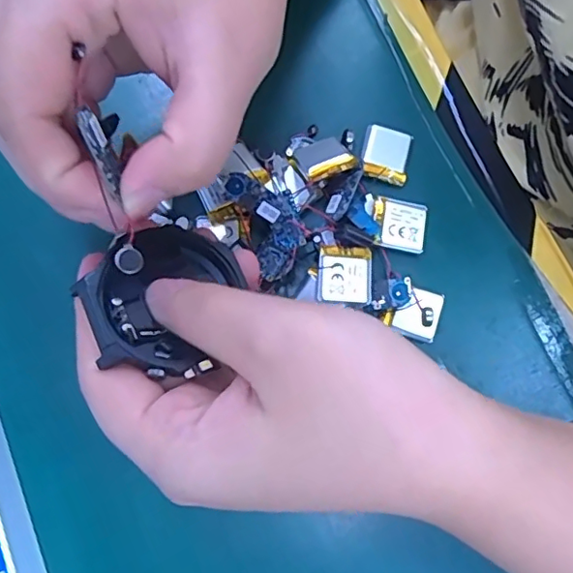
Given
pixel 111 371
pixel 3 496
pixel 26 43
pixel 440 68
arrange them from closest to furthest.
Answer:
pixel 26 43
pixel 111 371
pixel 3 496
pixel 440 68

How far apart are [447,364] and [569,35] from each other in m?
0.140

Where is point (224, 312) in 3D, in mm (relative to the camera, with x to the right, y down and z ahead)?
(-18, 7, 162)

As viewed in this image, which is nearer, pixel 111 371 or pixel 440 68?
pixel 111 371

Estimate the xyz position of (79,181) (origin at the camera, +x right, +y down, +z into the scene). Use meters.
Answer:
(-0.058, -0.029, 0.160)

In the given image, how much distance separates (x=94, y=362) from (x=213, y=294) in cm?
4.2

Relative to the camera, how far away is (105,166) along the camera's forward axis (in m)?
0.159

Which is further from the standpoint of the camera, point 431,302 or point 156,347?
point 431,302

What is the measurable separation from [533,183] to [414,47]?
0.100 m

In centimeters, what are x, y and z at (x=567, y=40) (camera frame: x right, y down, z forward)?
(11.2, -9.8, 22.8)

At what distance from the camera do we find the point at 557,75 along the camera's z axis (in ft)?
0.786

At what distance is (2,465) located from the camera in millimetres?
232

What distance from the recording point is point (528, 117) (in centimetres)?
31.2

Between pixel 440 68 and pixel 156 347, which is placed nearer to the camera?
pixel 156 347

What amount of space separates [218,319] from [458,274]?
0.413 feet

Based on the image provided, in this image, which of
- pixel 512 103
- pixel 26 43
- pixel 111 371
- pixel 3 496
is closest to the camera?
pixel 26 43

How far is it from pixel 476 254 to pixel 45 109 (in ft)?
0.585

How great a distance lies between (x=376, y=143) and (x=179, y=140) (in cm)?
11.5

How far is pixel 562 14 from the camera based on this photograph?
0.742 feet

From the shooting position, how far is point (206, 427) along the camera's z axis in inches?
6.10

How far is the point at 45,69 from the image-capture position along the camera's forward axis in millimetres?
145

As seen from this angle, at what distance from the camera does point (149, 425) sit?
160mm

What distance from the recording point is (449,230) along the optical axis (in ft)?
0.813
